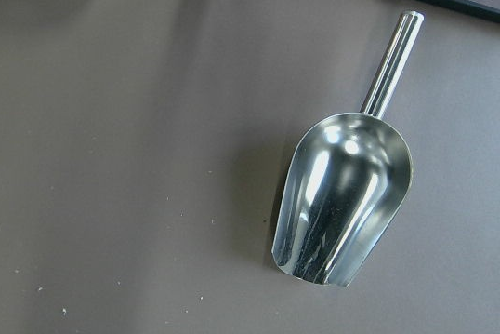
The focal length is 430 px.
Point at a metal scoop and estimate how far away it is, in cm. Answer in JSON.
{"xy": [348, 181], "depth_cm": 36.2}
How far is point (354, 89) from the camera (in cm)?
39.7
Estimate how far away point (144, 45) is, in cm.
39.1
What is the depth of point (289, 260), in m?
0.360
